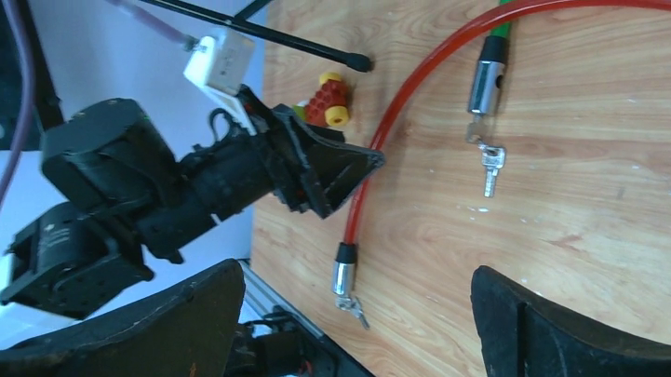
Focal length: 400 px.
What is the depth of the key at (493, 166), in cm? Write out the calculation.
Physical size ≈ 3.8 cm
Edge pixels: (493, 146), (493, 195)
Size in pixels = 195 − 146 = 49 px
Depth = focal length × physical size ÷ size in pixels = 400 × 3.8 ÷ 49 = 31.0 cm
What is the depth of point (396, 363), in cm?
41.9
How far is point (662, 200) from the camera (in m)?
0.227
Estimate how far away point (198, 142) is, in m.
0.731
